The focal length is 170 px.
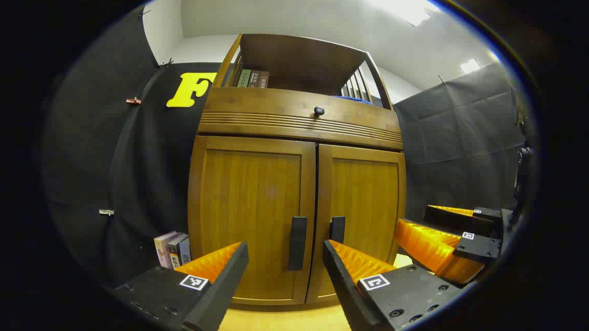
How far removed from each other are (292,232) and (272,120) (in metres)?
0.285

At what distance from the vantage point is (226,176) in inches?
13.04

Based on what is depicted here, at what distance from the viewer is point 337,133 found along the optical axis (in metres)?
0.389

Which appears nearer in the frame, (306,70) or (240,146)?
(240,146)

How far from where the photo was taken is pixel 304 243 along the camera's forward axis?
1.012 feet

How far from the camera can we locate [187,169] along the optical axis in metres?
0.701

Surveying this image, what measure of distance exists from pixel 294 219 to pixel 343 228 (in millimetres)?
116

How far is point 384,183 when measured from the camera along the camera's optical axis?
398 millimetres

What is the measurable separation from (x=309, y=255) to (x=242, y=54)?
3.055 feet

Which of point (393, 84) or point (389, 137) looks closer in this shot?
point (389, 137)

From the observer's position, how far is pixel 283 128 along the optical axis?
368 millimetres

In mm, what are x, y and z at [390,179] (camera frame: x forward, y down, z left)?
(404, 44, -269)

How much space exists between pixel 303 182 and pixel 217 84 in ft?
1.337

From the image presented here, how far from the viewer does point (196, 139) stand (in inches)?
12.75

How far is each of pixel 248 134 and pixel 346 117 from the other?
0.255 metres

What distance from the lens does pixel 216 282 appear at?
69 millimetres

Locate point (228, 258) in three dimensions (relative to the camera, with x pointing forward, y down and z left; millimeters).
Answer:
(109, 89, 54)

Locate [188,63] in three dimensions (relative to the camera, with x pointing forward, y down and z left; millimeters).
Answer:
(771, -827, 734)

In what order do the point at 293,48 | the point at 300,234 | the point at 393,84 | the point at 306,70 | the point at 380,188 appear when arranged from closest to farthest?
the point at 300,234, the point at 380,188, the point at 293,48, the point at 306,70, the point at 393,84

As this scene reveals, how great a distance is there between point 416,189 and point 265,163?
108.6 cm

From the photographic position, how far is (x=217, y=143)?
334 millimetres

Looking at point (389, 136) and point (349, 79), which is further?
point (349, 79)

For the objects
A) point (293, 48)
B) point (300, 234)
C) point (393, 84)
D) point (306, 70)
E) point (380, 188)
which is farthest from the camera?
point (393, 84)
